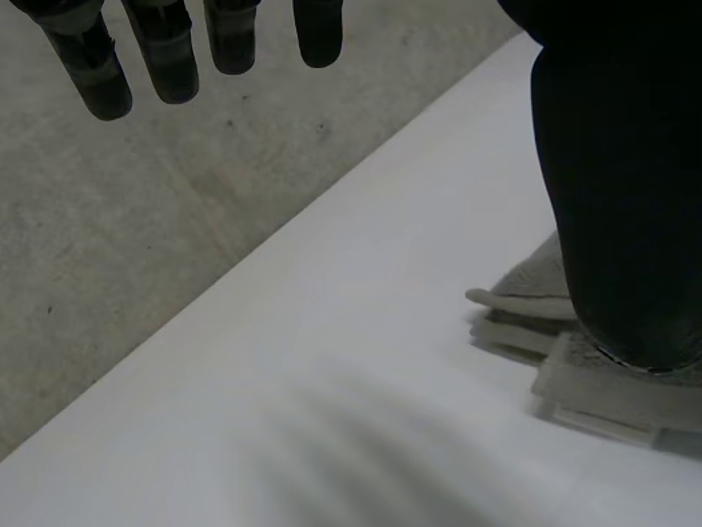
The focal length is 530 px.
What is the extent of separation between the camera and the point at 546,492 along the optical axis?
0.717 feet

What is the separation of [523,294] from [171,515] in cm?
26.3

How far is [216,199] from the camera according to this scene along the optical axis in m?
0.678

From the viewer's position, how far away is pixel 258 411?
1.252 feet

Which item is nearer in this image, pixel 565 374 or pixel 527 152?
pixel 565 374

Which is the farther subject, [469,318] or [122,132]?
[122,132]

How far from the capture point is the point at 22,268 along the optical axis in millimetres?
568

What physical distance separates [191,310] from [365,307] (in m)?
0.305

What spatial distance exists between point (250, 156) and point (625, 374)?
0.565 metres

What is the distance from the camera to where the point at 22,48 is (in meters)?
0.547

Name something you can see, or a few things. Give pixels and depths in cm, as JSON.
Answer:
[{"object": "towel", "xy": [618, 388], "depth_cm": 22.7}]

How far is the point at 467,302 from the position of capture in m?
0.358

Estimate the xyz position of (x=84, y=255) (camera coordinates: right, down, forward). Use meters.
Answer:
(-0.311, -0.009, 0.601)

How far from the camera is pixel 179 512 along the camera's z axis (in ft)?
1.091

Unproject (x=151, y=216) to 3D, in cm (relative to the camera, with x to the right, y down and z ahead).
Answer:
(-24.5, -5.7, 63.7)

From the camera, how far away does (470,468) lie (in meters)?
0.248

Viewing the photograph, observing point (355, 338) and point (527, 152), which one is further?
point (527, 152)

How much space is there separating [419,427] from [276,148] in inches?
20.22
